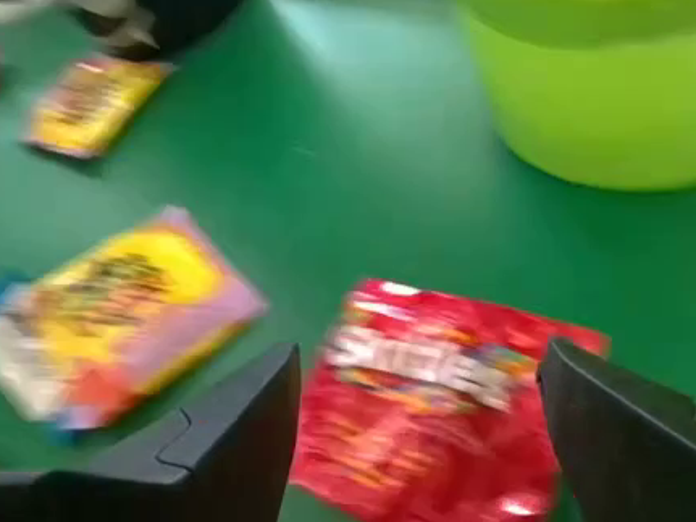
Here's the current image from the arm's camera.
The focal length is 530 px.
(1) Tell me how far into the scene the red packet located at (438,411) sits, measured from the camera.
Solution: I'd say 14.4 centimeters.
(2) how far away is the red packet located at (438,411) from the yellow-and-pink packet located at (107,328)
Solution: Just about 12.7 centimeters.
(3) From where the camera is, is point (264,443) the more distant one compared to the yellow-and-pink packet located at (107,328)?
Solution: no
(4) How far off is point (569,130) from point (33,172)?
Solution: approx 28.1 centimeters
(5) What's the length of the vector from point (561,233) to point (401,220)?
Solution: 5.7 centimeters
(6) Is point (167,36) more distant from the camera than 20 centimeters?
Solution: yes
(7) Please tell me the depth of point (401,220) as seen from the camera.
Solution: Close to 19.8 centimeters.
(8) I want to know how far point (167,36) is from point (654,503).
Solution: The distance is about 33.3 centimeters.
